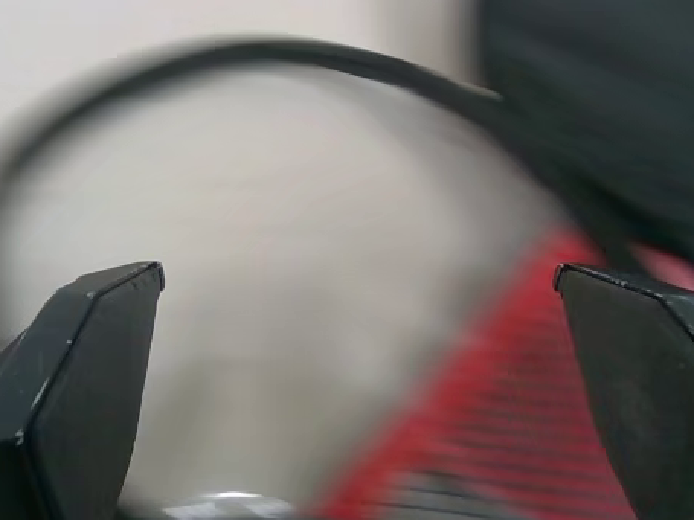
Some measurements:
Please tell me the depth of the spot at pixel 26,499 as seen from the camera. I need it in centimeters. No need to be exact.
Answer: 6 cm
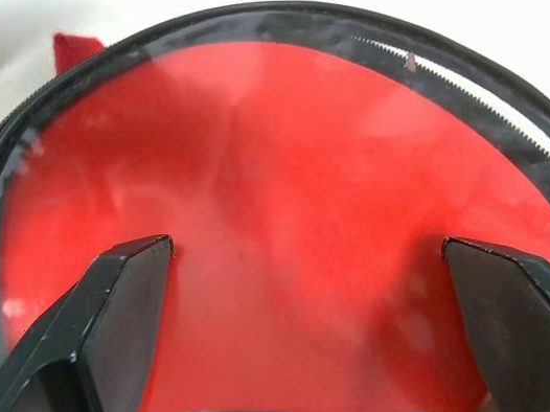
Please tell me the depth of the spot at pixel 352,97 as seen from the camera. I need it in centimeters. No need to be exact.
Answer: 13 cm
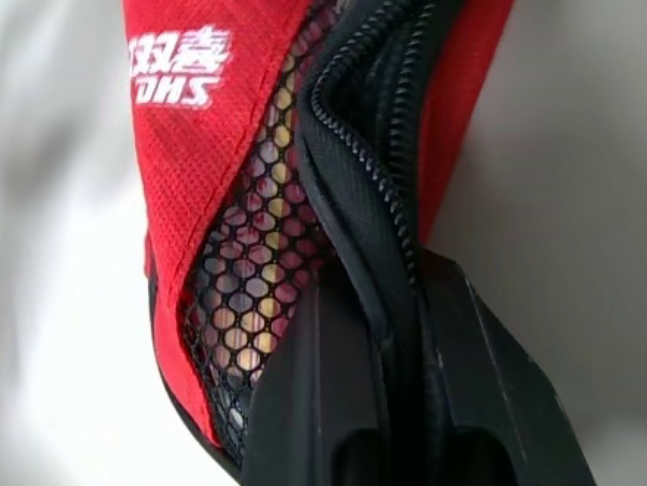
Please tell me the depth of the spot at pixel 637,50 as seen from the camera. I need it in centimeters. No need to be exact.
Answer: 10 cm
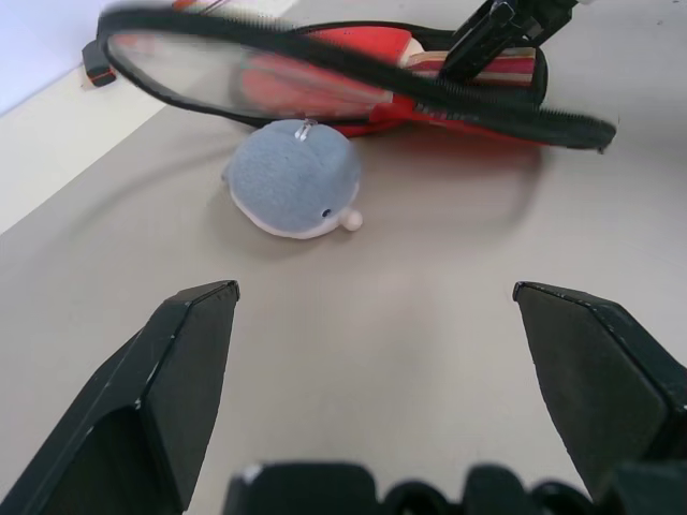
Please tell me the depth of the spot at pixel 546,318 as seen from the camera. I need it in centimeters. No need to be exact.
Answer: 9 cm
